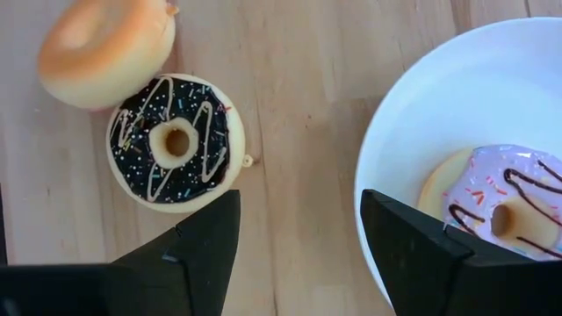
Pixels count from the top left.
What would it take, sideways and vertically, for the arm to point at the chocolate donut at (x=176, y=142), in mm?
Left by 74 millimetres, up by 2 millimetres.
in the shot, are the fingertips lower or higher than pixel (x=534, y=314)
Higher.
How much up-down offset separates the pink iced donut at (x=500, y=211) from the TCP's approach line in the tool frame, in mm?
Down by 23 millimetres.
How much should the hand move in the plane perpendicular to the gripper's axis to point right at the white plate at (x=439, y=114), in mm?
Right by 87 millimetres, up by 19 millimetres.
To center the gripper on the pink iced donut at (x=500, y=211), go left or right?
Right.
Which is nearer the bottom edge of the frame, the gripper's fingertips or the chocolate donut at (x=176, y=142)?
The gripper's fingertips.
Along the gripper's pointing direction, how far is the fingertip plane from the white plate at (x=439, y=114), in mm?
76 millimetres.
